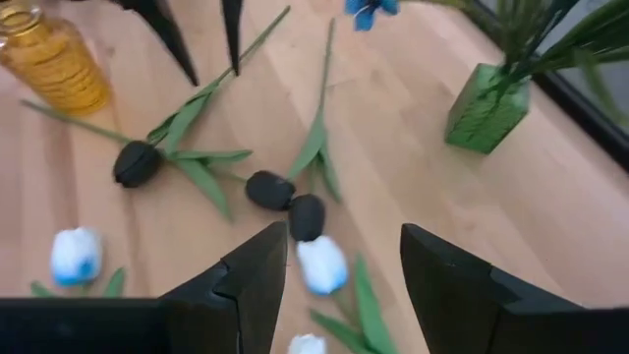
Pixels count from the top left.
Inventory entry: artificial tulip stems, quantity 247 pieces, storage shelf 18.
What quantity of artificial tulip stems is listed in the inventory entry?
247 pieces
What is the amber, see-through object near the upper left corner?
It is a small amber glass jar or vase.
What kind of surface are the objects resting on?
They are resting on a light wooden surface.
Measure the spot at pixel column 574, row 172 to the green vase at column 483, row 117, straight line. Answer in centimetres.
Straight line: 13.4 centimeters.
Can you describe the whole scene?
Artificial-looking tulips with black heads and white-and-blue heads lie scattered on a light wooden surface. An amber glass container stands at the upper left, and a square green container holding green stems is at the upper right. Black gripper fingers reach in from the bottom edge.
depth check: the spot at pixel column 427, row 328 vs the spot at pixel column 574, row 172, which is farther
The spot at pixel column 574, row 172 is further away.
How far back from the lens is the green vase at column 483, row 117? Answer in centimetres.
I'd say 30.9 centimeters.
